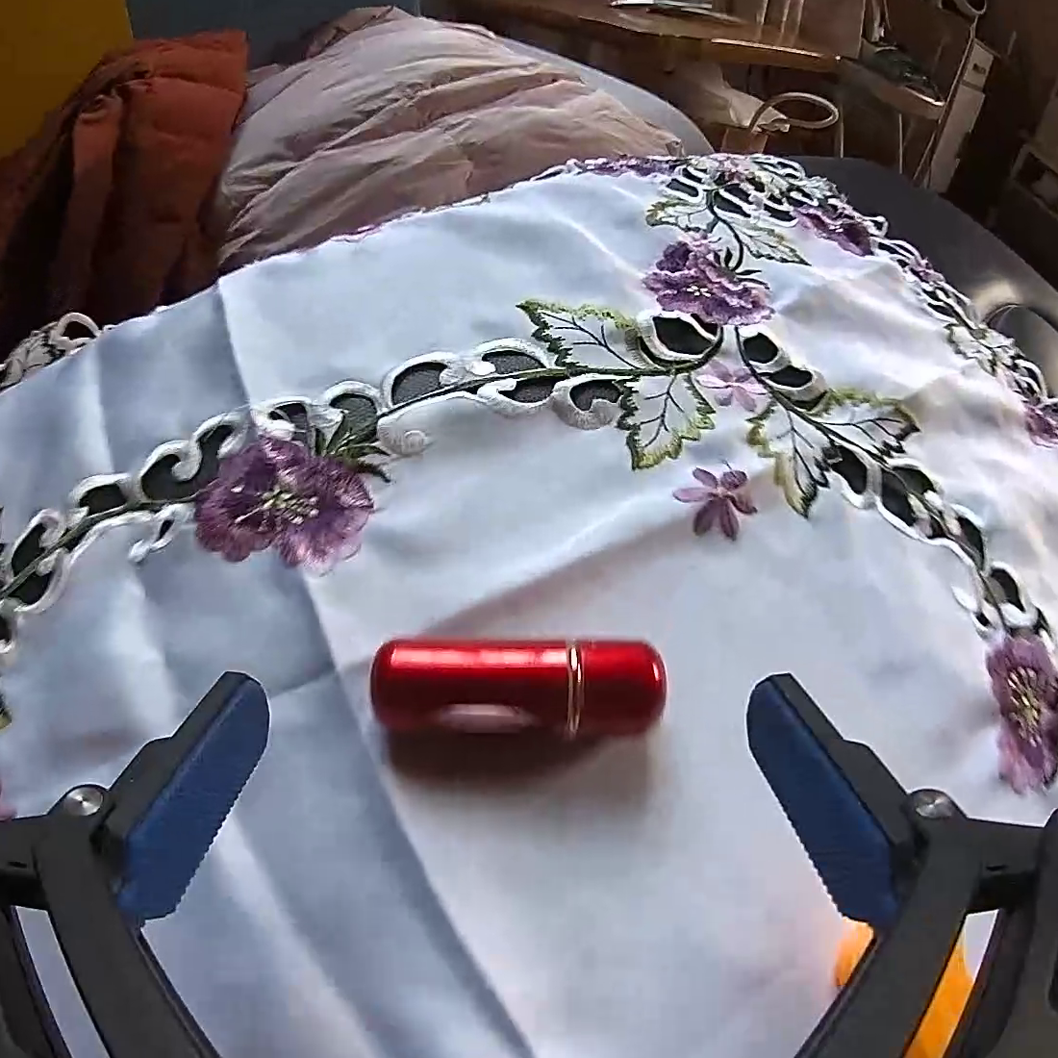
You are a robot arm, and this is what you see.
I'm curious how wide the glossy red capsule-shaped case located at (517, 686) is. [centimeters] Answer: About 2.3 cm.
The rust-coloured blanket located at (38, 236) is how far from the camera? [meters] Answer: About 0.316 m.
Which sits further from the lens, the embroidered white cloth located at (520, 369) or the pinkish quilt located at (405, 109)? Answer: The pinkish quilt.
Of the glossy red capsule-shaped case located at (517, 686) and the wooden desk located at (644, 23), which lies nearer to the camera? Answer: The glossy red capsule-shaped case.
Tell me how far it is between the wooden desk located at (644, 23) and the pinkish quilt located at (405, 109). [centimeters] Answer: About 49.7 cm.
